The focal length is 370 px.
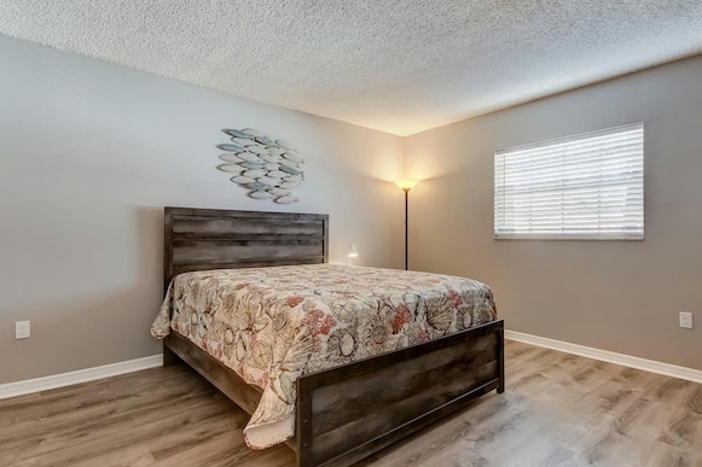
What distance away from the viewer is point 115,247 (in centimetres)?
298

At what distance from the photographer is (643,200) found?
9.50 ft

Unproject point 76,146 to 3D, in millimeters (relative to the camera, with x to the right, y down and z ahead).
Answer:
(-2020, -645, 2825)

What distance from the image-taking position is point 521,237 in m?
3.71

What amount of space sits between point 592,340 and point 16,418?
4179mm

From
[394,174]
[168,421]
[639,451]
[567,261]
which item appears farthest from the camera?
[394,174]

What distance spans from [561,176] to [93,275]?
4040mm

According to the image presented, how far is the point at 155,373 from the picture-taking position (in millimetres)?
2986

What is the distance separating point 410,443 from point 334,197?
2.84m

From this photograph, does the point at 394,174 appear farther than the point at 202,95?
Yes

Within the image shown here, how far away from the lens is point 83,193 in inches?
112

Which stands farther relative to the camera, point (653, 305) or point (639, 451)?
point (653, 305)

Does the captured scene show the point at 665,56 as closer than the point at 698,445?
No

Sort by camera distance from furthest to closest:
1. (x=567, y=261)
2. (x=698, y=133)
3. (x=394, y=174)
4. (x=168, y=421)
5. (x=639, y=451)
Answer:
1. (x=394, y=174)
2. (x=567, y=261)
3. (x=698, y=133)
4. (x=168, y=421)
5. (x=639, y=451)

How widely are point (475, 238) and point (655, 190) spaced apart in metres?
1.67

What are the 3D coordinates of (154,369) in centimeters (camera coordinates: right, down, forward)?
(-157, 109, 307)

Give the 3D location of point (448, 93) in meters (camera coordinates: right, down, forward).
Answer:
(0.93, -1.32, 3.45)

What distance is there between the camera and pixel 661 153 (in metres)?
2.80

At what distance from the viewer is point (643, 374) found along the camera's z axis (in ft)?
9.11

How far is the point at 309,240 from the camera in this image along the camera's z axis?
3.93 meters

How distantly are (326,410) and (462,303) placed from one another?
107 centimetres

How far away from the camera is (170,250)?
3095 millimetres

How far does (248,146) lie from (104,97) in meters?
1.16
